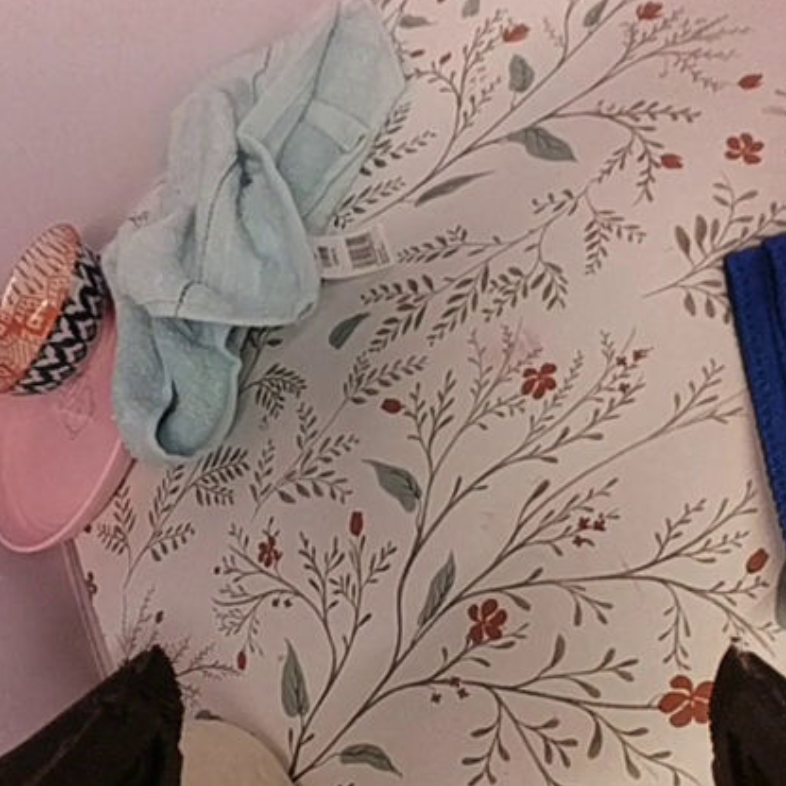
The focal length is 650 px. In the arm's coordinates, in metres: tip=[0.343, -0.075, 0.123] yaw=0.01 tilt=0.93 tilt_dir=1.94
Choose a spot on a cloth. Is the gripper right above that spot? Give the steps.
Cloth: pixel (271, 142)
Going straight down, the gripper lands at: (606, 658)
Gap right in the image ~ -0.152 m
Gap up in the image ~ 0.259 m
Image right, in the arm's axes = (cos(yaw), sin(yaw)) = (cos(0.01), sin(0.01)) = (1.000, 0.010)
Image up, in the arm's axes = (-sin(yaw), cos(yaw)) = (-0.010, 1.000)
Move = gap right * image right + gap up * image up = -0.152 * (1.000, 0.010) + 0.259 * (-0.010, 1.000) = (-0.155, 0.257) m
Goal = tip + move = (0.343, -0.075) + (-0.155, 0.257) = (0.188, 0.182) m
Length of the move = sqrt((-0.155)**2 + 0.257**2) = 0.300 m
Lined up (within 0.02 m)? 0.300 >= 0.02, so no
